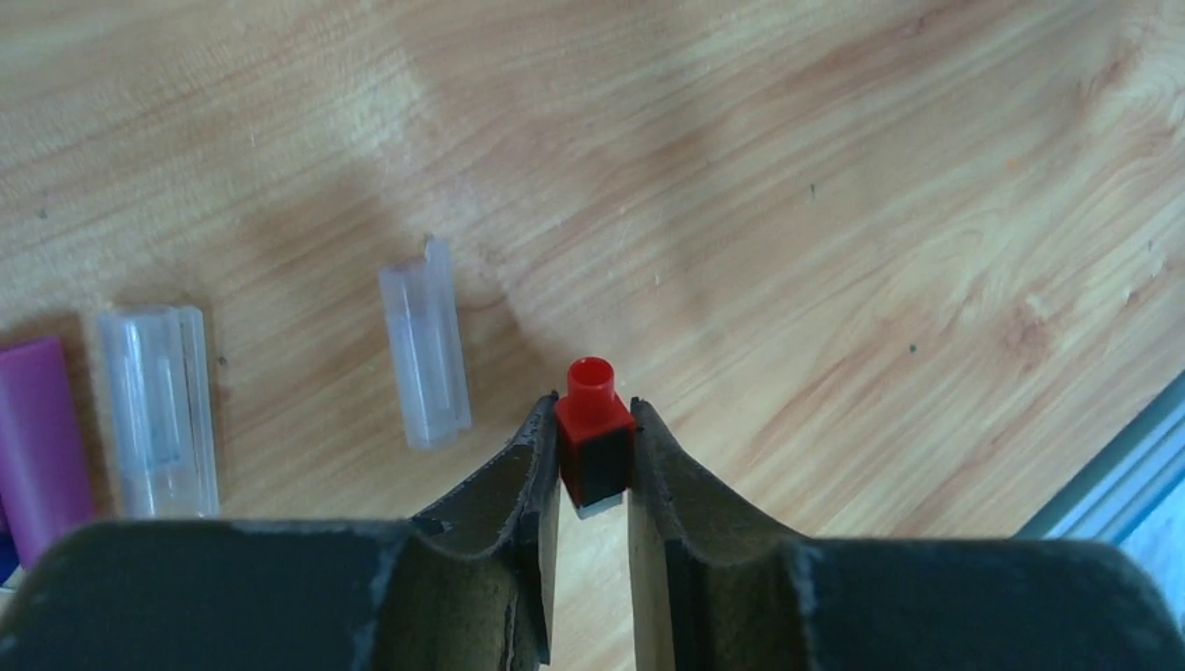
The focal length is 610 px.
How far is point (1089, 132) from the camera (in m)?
0.230
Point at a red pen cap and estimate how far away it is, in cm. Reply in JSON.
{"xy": [593, 435], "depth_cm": 12.0}
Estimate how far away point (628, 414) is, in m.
0.123
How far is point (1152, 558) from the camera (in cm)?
40.4
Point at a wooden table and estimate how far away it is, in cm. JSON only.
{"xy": [837, 210], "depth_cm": 18.0}
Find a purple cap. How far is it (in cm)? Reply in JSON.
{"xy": [37, 441], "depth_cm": 9.9}
